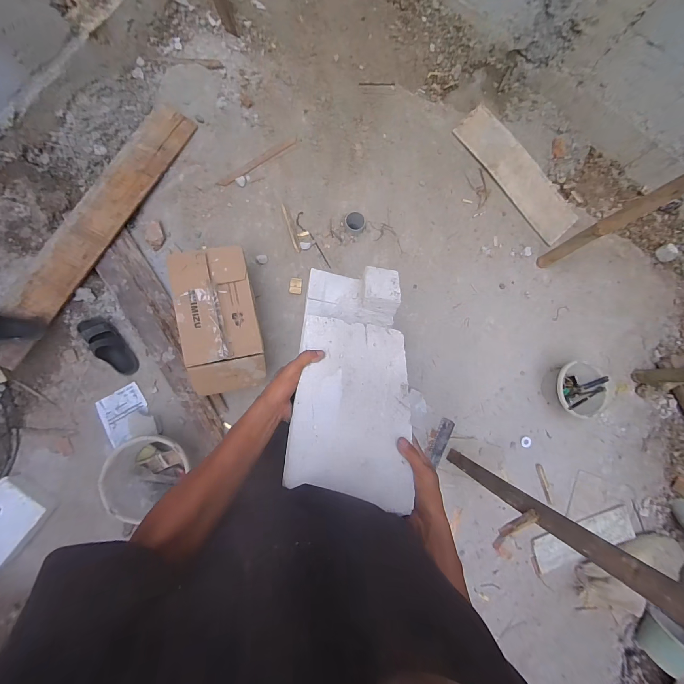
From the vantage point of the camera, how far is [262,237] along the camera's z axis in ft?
4.655

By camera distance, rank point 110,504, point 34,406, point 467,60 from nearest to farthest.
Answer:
1. point 110,504
2. point 34,406
3. point 467,60

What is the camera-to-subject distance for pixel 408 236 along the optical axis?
1.513m

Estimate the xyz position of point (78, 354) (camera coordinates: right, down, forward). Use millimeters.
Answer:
(-1062, 52, 1264)

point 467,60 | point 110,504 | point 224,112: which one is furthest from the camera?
point 467,60

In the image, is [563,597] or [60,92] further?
[563,597]

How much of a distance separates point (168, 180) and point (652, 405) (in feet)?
8.539

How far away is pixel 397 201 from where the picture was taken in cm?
152.1

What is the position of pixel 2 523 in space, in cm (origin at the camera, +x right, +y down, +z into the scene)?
(-123.1, 65.9, 113.7)

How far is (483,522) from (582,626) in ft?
2.302

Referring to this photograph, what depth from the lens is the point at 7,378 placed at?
1163mm

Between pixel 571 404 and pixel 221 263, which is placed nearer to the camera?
pixel 221 263

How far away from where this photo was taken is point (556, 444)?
151.2cm

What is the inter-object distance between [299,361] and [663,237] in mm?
2227

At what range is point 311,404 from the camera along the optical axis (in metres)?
0.510

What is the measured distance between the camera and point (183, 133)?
1393 millimetres

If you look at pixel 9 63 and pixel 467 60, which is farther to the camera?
pixel 467 60

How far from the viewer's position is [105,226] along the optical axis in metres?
1.251

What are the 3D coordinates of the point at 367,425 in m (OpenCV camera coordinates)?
(0.041, 0.137, 0.514)

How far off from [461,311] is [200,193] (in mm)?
1302

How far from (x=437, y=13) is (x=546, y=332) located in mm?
1618

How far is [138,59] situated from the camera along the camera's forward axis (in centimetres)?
143.7

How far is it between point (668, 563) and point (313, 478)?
2.129 metres
